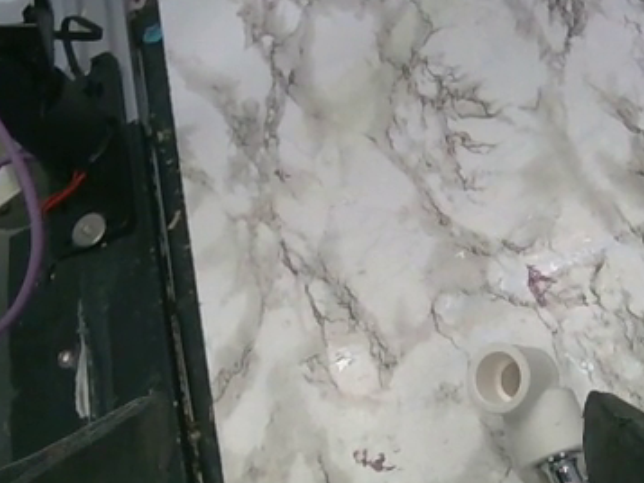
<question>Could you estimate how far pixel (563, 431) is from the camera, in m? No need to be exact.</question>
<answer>0.31m.</answer>
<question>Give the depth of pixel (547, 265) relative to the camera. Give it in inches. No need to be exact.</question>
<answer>15in.</answer>
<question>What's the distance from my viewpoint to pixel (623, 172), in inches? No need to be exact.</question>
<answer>16in.</answer>
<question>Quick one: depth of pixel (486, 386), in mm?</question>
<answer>323mm.</answer>
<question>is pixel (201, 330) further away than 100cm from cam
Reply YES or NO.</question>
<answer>NO.</answer>
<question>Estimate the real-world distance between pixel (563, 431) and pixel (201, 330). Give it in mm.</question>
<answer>253mm.</answer>
